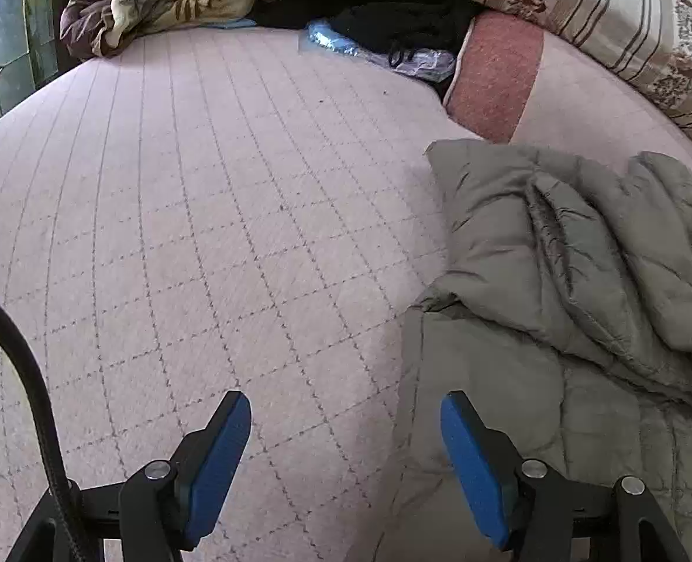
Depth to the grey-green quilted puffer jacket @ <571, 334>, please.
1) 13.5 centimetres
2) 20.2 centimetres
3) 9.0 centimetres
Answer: 2) 20.2 centimetres
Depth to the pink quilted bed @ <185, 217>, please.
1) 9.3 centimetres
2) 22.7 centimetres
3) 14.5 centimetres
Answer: 2) 22.7 centimetres
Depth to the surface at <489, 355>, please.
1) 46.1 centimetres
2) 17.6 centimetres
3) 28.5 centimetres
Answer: 2) 17.6 centimetres
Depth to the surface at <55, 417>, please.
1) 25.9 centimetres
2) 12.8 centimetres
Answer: 2) 12.8 centimetres
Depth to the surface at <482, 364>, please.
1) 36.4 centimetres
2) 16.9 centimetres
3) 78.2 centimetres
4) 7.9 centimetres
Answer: 2) 16.9 centimetres
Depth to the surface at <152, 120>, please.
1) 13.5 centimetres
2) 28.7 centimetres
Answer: 2) 28.7 centimetres
